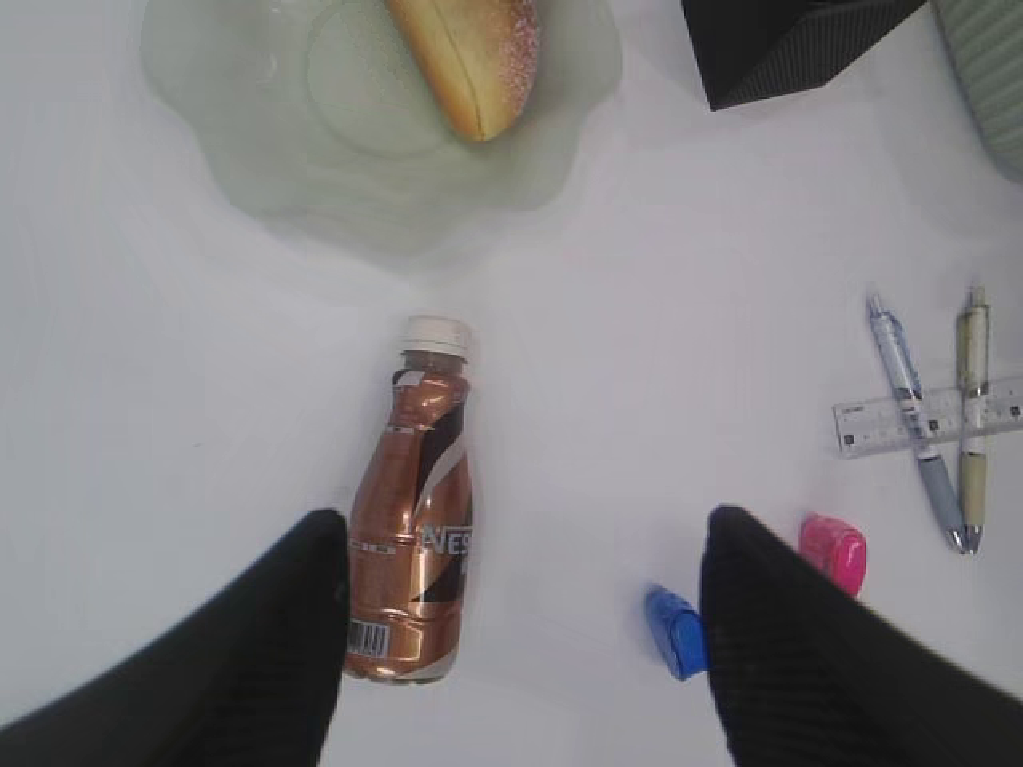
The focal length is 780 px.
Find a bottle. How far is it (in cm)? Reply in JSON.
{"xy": [409, 542], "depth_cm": 34.5}
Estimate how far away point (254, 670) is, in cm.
8.2
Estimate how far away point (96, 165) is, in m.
0.40
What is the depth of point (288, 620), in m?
0.09
